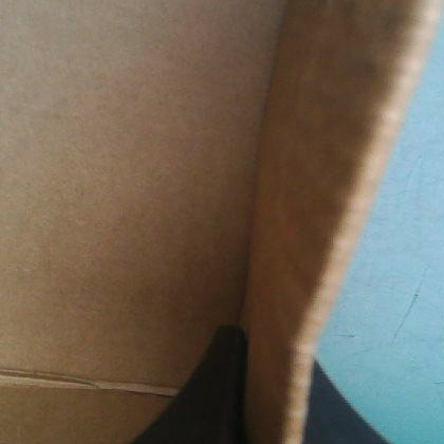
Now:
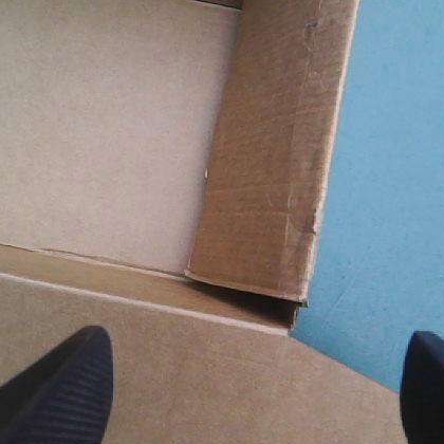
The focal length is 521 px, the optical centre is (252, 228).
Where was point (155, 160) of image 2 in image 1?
out of view
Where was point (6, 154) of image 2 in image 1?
out of view
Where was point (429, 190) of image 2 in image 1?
out of view
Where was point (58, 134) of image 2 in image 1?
out of view
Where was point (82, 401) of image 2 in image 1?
on the gripper
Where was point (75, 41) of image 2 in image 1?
out of view
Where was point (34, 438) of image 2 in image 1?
on the gripper
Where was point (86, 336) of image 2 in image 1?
on the gripper
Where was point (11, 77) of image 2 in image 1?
out of view
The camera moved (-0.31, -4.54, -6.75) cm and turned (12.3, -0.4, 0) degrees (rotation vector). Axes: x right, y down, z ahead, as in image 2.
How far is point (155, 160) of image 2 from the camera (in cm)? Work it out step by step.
Match in image 1: out of view, so can't triangulate
Depth by eye ≈ 32.2 cm
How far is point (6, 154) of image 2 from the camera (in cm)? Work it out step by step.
Match in image 1: out of view, so can't triangulate
Depth by eye ≈ 31.6 cm
